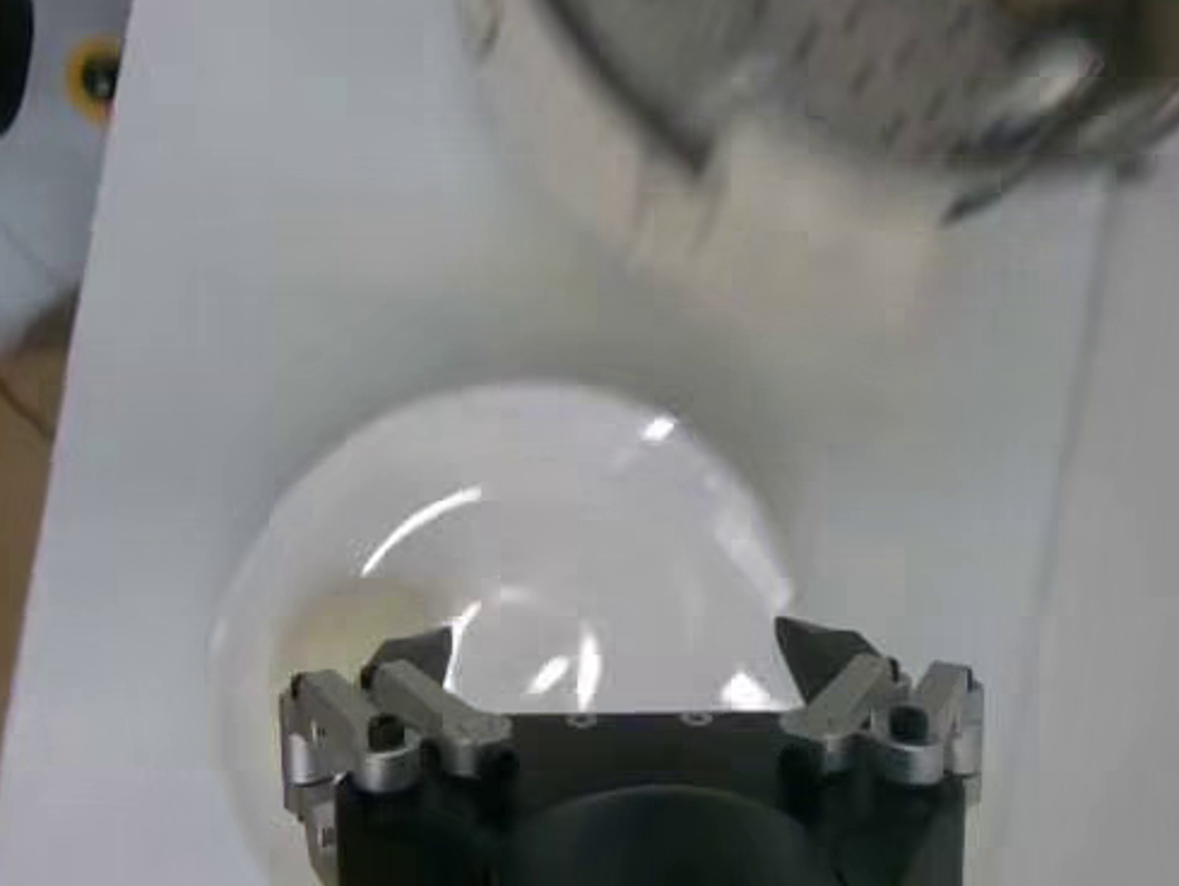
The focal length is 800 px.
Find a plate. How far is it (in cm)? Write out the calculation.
Location: (525, 516)
Edge pixels: (212, 698), (754, 499)
Apparent size = sqrt((754 - 212)**2 + (698 - 499)**2) = 577 px
Real size ~ 29.5 cm
Depth = focal length * real size / apparent size = 800 * 29.5 / 577 = 40.9 cm
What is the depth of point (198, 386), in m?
0.386
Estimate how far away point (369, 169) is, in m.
0.402
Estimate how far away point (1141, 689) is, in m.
0.549
